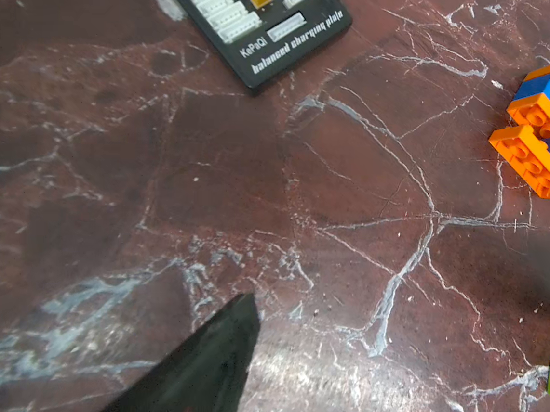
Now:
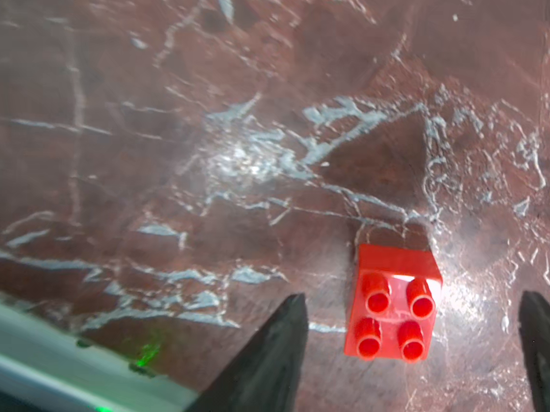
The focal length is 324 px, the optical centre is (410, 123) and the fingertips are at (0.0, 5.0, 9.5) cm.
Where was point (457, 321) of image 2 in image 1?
out of view
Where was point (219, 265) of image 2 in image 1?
out of view
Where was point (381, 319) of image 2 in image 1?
out of view
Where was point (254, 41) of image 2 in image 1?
out of view
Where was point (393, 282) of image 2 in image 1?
out of view
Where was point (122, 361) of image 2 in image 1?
out of view
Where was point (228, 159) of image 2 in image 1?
out of view
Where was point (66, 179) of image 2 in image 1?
out of view
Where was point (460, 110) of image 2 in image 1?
[217, 251]
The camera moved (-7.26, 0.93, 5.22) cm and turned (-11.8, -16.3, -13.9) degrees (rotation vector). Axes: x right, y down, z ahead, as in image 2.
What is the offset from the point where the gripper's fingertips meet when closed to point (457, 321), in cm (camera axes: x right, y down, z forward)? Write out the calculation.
Same point in image 1: out of view, so can't triangulate
Depth by eye ≈ 14.4 cm
Right of the camera ≈ 2.1 cm
Down from the camera ≈ 8.3 cm
From the fingertips = (right, down, depth) − fingertips = (2.1, 8.3, 14.4) − (0.0, 5.0, 9.5) = (2.1, 3.3, 4.9) cm
If I closed now, would that point be between the fingertips? no
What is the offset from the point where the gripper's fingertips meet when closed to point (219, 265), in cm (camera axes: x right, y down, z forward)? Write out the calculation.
Same point in image 1: out of view, so can't triangulate
Depth by eye ≈ 12.4 cm
Right of the camera ≈ -7.4 cm
Down from the camera ≈ 5.1 cm
From the fingertips = (right, down, depth) − fingertips = (-7.4, 5.1, 12.4) − (0.0, 5.0, 9.5) = (-7.4, 0.1, 2.9) cm
If I closed now, would that point be between the fingertips? no
